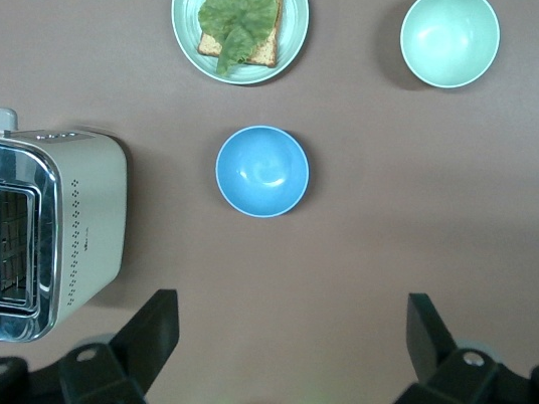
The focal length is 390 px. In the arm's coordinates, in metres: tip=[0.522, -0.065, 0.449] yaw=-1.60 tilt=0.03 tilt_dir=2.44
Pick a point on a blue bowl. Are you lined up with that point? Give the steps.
Blue bowl: pixel (261, 163)
Where the gripper would land: (317, 174)
Error right in the image ≈ -0.084 m
Error up in the image ≈ 0.022 m
Image right, in the arm's axes = (cos(yaw), sin(yaw)) = (cos(-1.60), sin(-1.60)) = (-0.029, -1.000)
Image up, in the arm's axes = (-sin(yaw), cos(yaw)) = (1.000, -0.029)
Move = error right · image right + error up · image up = -0.084 · (-0.029, -1.000) + 0.022 · (1.000, -0.029) = (0.024, 0.083) m
Goal = tip + move = (0.522, -0.065) + (0.024, 0.083) = (0.546, 0.018) m
Length of the move = √(0.024² + 0.083²) = 0.086 m
Lined up (within 0.02 m)? 0.086 ≥ 0.02, so no
